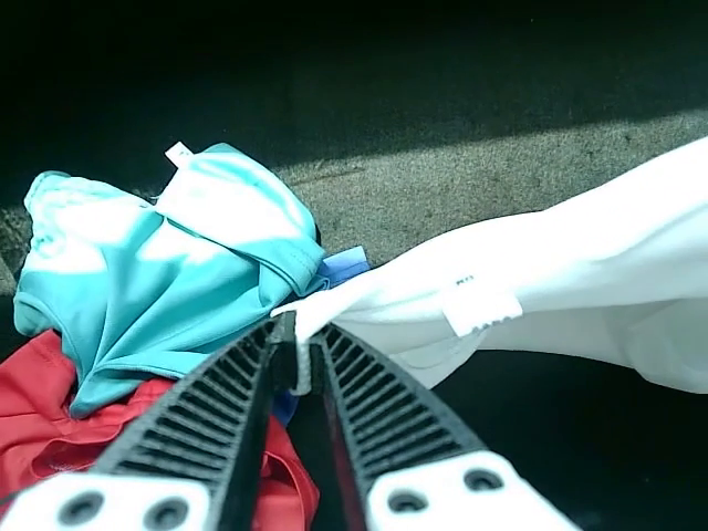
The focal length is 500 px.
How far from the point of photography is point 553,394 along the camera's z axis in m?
0.320

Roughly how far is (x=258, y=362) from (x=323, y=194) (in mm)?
259

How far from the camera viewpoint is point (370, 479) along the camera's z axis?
0.266ft

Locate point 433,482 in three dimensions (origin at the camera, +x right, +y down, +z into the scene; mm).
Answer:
(12, 33, 77)

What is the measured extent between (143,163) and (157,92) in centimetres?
5.8

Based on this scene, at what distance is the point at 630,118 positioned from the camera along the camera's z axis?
34.6 centimetres

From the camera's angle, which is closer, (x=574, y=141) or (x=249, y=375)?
(x=249, y=375)

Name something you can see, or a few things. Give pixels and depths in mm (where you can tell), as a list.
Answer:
- teal shirt (166, 266): 299 mm
- red shirt (34, 397)
- blue shirt (343, 262): 333 mm

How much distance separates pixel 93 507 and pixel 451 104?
1.136ft

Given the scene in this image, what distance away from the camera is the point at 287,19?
15.24 inches

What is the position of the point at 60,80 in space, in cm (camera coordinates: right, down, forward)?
(-23.3, -14.6, 39.7)

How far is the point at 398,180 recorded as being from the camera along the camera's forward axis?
14.10 inches

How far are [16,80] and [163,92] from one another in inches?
4.69

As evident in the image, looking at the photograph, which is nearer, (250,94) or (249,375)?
(249,375)

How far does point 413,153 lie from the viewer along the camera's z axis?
0.360 m

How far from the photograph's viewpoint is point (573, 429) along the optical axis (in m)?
0.315

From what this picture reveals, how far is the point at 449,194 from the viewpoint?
0.352 m
